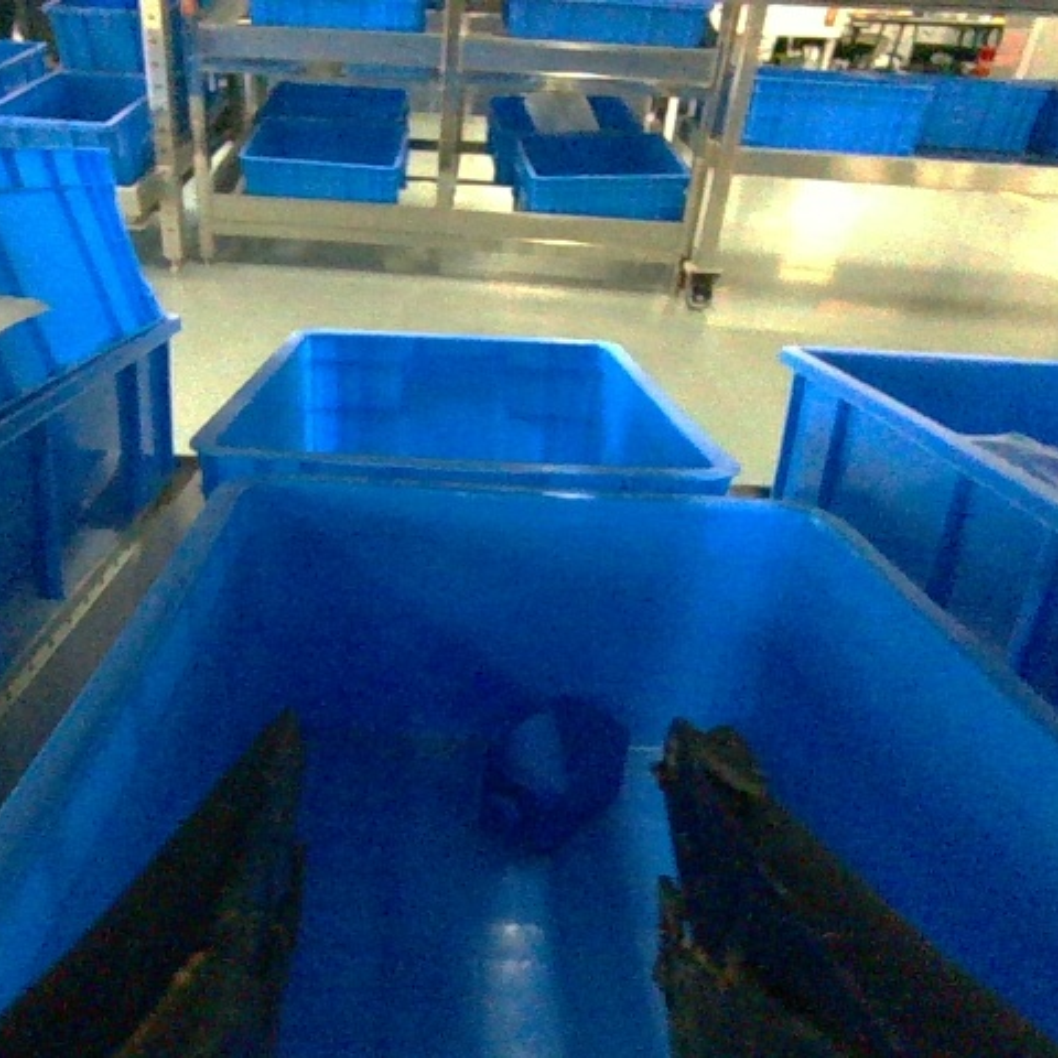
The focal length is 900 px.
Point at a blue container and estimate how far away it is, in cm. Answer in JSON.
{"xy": [534, 413], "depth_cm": 85.9}
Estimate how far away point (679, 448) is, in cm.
58.0
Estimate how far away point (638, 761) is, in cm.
49.8
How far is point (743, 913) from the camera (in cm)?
7.7
